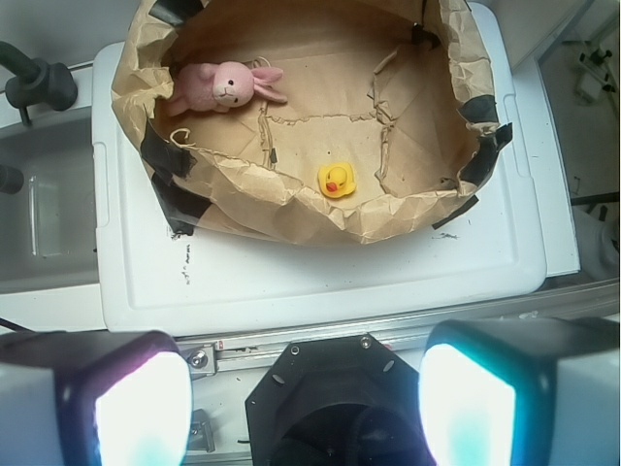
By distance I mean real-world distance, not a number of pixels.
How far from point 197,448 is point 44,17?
426 millimetres

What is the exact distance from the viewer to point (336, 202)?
0.958 feet

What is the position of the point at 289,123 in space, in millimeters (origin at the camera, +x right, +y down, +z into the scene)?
(-5, -108, 301)

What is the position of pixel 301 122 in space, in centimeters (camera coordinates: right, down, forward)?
(0.6, -10.9, 30.2)

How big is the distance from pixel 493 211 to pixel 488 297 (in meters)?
0.079

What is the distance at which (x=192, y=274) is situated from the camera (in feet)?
0.955

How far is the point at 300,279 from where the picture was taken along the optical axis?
28.7cm

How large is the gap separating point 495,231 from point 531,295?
0.068 metres

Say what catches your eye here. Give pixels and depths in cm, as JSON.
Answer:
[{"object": "pink plush bunny", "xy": [220, 85], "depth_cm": 26.7}, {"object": "brown paper basin", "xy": [291, 200], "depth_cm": 18.7}, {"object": "white lid", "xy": [320, 276], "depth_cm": 28.6}, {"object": "yellow duck", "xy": [335, 182], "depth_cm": 27.5}]

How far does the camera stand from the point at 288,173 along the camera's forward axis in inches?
11.70

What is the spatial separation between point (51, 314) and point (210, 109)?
249 millimetres

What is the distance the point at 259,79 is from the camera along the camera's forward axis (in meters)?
0.279

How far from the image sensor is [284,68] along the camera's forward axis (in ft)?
0.998

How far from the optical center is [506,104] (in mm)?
295

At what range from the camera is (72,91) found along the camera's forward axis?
0.310 m
